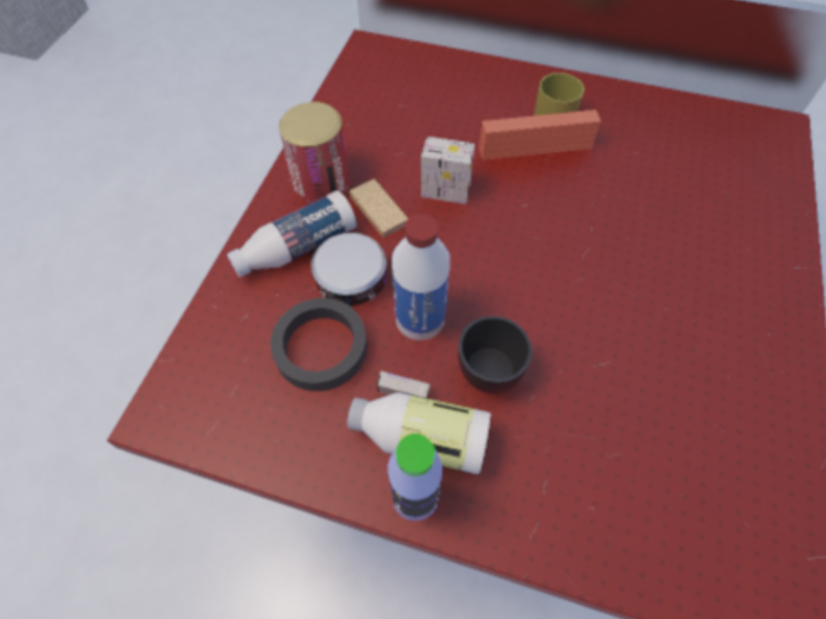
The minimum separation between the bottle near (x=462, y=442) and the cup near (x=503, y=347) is 1.0 inches.
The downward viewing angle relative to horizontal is 60°.
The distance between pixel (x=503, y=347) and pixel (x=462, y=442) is 5.4 inches.
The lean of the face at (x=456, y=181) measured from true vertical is 0°.
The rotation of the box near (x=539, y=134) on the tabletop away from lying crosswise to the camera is 8°.
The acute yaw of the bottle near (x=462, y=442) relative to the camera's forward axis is 76°.
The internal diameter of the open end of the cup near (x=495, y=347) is 2.6 inches.
